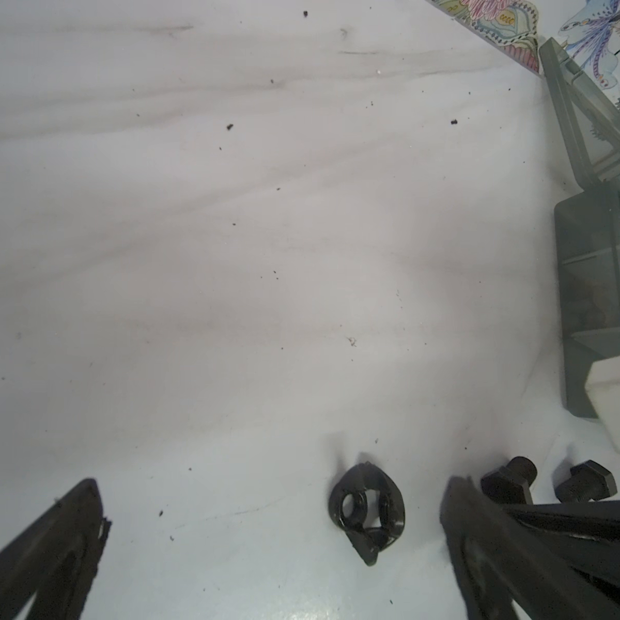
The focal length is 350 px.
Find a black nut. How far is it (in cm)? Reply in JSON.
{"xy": [590, 483], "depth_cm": 25.3}
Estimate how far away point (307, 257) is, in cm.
19.0
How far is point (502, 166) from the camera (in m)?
0.310
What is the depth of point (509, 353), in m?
0.264
